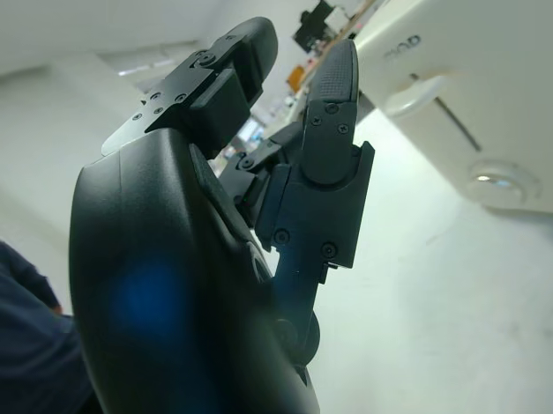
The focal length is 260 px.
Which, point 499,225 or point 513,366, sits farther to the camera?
point 499,225

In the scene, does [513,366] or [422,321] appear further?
[422,321]

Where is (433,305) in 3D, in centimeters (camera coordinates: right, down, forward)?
(12.3, 7.7, 21.0)

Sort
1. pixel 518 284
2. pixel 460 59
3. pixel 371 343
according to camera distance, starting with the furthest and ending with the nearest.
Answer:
pixel 371 343, pixel 518 284, pixel 460 59

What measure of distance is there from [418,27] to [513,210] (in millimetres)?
164

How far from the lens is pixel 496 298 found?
0.175 m

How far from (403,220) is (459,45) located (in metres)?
0.202

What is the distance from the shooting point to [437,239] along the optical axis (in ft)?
0.797

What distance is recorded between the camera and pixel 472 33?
0.365 feet

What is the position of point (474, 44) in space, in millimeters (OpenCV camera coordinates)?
(88, -73, 114)

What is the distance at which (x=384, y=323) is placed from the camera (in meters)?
0.236

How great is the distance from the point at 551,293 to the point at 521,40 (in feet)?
0.465

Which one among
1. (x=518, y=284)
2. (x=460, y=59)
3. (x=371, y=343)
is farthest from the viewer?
(x=371, y=343)

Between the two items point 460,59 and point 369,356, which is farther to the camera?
point 369,356

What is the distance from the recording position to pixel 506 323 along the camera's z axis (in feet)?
0.534

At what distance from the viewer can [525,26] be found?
0.329ft

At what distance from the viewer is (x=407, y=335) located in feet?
0.694

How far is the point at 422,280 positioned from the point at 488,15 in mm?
195

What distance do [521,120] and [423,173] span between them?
18.5 cm

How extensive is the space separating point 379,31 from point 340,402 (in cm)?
27.4

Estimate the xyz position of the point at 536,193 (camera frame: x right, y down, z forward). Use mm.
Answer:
(156, -8, 156)

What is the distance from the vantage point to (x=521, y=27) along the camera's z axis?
101 mm

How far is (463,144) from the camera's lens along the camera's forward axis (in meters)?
0.162
